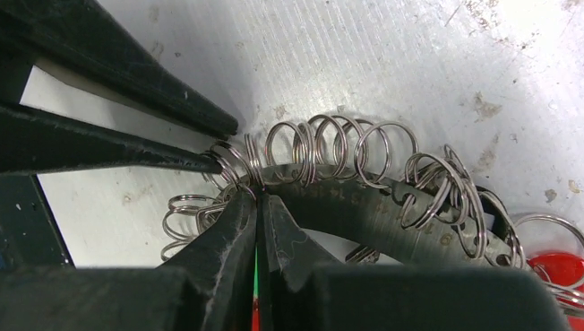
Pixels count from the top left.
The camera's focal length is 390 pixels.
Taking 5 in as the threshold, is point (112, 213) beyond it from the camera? yep
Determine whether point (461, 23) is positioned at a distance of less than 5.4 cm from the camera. nope
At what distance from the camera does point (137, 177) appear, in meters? 0.181 m
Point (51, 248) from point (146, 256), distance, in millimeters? 72 mm
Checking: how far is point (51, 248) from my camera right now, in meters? 0.216 m
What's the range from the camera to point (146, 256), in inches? 7.5 in
